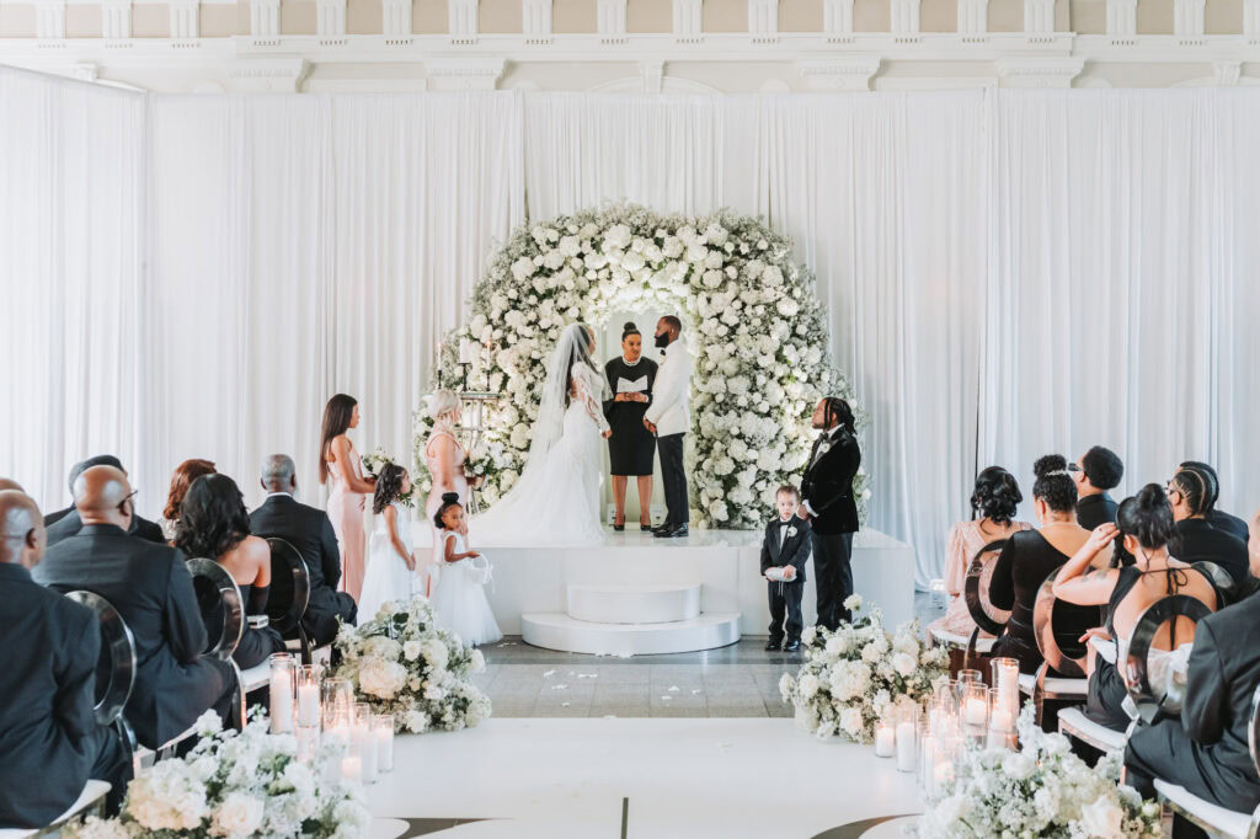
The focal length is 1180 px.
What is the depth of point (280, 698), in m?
4.480
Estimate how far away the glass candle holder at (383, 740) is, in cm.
516.0
